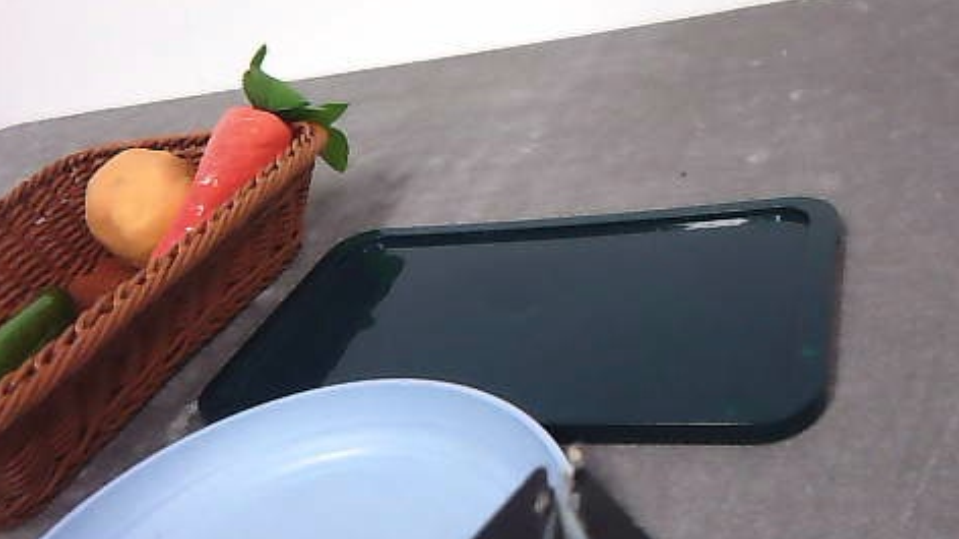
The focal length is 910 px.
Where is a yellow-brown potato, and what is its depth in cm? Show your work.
Pixel: (139, 190)
Opposite edges: (103, 242), (163, 150)
Size in pixels = √((163 - 103)² + (242 - 150)²) = 110 px
Actual size ≈ 5.9 cm
Depth = focal length × actual size / size in pixels = 910 × 5.9 / 110 = 48.8 cm
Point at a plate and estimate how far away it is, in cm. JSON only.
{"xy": [283, 529], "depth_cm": 31.4}
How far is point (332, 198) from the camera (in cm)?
58.6
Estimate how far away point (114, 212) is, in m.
0.485
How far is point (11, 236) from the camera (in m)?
0.503
